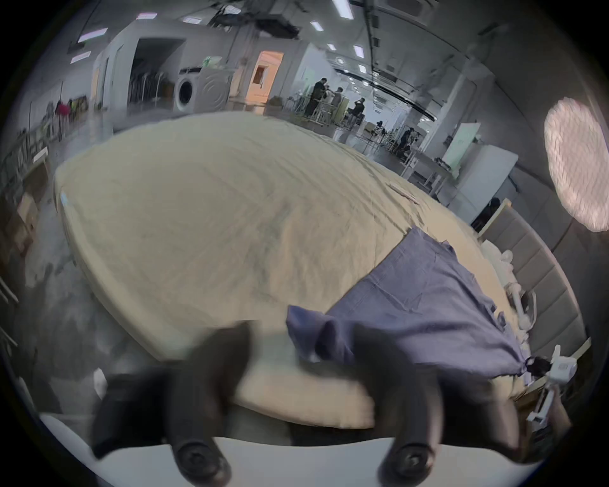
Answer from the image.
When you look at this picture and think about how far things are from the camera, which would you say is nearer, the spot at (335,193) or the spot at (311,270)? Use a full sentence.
Between the spot at (335,193) and the spot at (311,270), the lens is nearest to the spot at (311,270).
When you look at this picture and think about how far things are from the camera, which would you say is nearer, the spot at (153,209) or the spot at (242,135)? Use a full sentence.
Between the spot at (153,209) and the spot at (242,135), the lens is nearest to the spot at (153,209).
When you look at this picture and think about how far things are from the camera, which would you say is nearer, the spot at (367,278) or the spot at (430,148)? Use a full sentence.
Between the spot at (367,278) and the spot at (430,148), the lens is nearest to the spot at (367,278).
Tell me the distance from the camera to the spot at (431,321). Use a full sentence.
Measured from the camera, the spot at (431,321) is 19.1 cm away.
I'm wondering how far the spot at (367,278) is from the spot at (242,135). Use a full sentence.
The distance of the spot at (242,135) from the spot at (367,278) is about 58.6 cm.
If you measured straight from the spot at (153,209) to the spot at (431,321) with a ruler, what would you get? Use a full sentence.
The spot at (153,209) and the spot at (431,321) are 41.9 cm apart.
